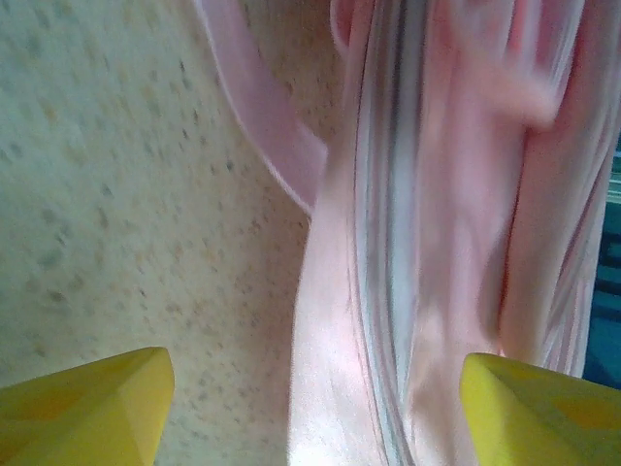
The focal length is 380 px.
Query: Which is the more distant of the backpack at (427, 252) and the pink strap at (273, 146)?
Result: The pink strap sits farther back.
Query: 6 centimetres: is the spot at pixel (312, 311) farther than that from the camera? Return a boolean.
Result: True
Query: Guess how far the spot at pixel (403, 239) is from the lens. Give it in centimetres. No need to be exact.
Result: I'd say 11 centimetres.
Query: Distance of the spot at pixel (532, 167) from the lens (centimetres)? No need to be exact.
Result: 11 centimetres or so.
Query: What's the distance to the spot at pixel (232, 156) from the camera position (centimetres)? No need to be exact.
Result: Depth: 13 centimetres.
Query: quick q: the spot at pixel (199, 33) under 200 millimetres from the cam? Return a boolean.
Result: True
